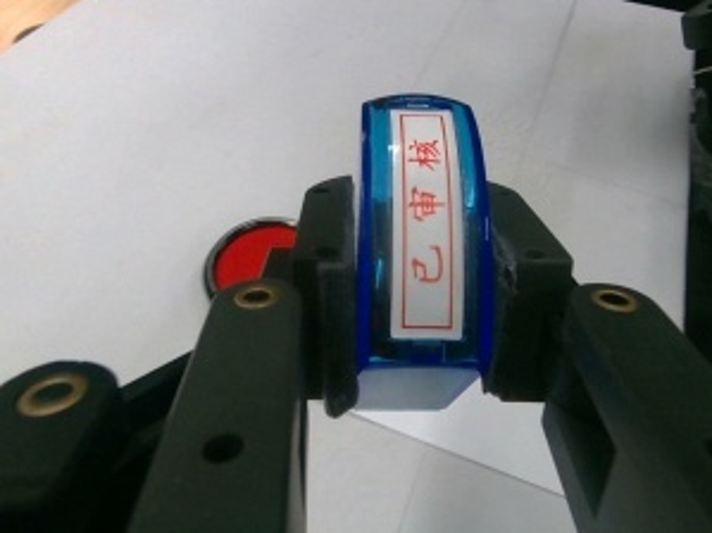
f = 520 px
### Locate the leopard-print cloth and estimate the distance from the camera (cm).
I don't see a leopard-print cloth.

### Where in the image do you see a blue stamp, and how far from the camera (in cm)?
(427, 239), 9.2 centimeters

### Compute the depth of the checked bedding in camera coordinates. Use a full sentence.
I don't see any checked bedding in this image.

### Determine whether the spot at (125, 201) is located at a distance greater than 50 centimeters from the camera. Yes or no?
no

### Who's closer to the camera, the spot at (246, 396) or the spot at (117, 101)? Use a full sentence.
Of the spot at (117, 101) and the spot at (246, 396), the one nearer the lens is the spot at (246, 396).

